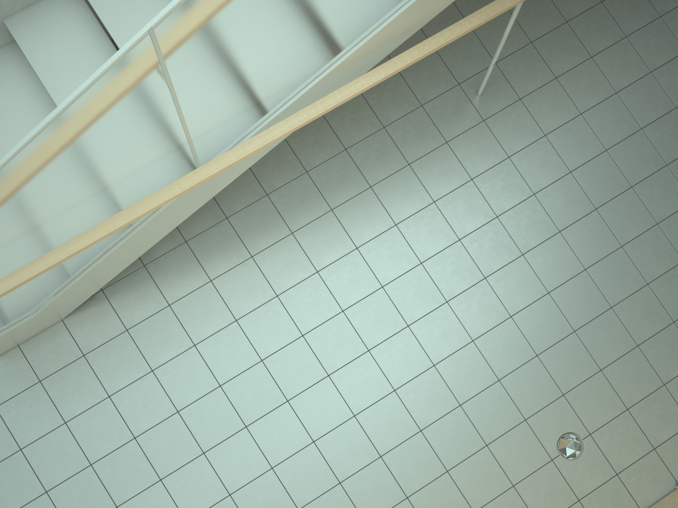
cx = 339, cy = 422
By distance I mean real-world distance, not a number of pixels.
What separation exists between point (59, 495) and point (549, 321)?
3463mm

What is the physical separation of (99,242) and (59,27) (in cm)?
142

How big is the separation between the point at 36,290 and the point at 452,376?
2.63 metres

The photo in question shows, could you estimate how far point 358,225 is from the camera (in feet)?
12.8

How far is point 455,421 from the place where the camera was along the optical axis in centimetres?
379

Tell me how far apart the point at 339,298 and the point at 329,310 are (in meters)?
0.11

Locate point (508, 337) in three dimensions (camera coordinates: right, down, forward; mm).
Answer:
(1169, -587, 3871)

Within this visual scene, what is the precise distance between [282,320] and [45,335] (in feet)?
5.11

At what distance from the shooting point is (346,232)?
389 centimetres

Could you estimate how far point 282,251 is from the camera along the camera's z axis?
3846 mm

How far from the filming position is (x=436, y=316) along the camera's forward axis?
152 inches

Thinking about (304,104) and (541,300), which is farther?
(541,300)

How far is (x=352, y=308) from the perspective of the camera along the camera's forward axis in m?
3.83

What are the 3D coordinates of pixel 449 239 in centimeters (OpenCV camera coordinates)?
(77, -127, 392)

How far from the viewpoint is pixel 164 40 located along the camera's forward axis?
225cm

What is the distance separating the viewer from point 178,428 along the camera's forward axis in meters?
3.69

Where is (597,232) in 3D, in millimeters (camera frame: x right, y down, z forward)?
(1831, -1345, 3984)

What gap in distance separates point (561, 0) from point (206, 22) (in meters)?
3.23

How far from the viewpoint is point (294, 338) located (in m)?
3.79

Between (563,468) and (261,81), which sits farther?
(563,468)

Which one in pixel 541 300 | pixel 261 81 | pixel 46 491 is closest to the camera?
pixel 261 81

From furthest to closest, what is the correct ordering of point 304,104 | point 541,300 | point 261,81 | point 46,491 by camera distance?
point 541,300 → point 46,491 → point 304,104 → point 261,81
